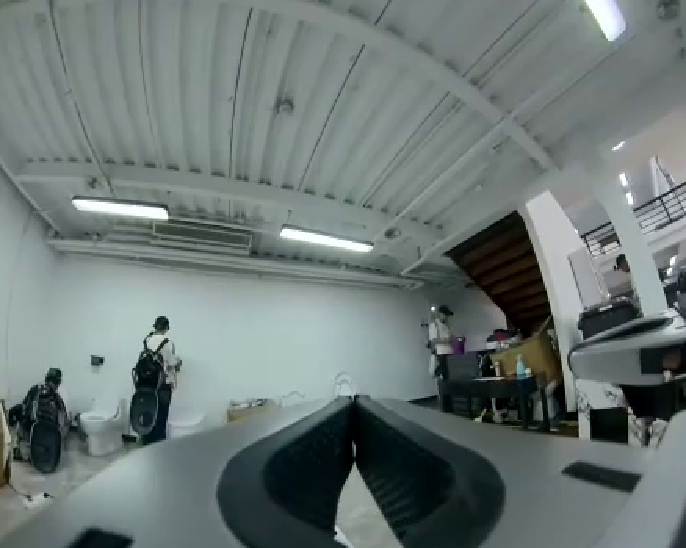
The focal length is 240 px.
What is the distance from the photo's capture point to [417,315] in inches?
168.27

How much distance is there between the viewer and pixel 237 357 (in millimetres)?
2845

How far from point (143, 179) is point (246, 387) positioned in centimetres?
262.4

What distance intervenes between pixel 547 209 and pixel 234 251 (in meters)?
4.149

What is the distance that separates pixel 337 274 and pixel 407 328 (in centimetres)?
166.5

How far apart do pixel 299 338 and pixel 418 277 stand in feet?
7.416

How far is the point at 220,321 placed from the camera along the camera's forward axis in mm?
2932

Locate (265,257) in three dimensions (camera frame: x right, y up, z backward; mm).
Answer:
(-1182, 255, -3509)

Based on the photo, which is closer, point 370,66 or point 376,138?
point 370,66

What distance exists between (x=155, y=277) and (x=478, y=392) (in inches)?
159.15

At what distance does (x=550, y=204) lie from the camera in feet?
8.803

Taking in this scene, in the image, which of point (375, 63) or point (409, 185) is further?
point (409, 185)

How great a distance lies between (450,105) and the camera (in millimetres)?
1503

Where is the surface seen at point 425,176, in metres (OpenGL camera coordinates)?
(0.823, 0.991, -2.217)

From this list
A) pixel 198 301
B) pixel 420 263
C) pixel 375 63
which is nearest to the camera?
pixel 375 63

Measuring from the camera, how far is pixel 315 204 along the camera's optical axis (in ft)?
7.824

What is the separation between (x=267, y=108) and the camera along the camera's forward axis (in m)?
1.497

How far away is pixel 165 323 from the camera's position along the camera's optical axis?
2.254 m

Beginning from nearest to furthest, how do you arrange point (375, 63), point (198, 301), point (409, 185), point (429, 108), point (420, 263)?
point (375, 63)
point (429, 108)
point (409, 185)
point (198, 301)
point (420, 263)

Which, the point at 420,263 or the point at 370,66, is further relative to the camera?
the point at 420,263

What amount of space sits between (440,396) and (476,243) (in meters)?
2.015

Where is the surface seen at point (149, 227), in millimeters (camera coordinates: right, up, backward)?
(-2510, 617, -2560)

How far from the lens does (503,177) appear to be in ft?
7.080
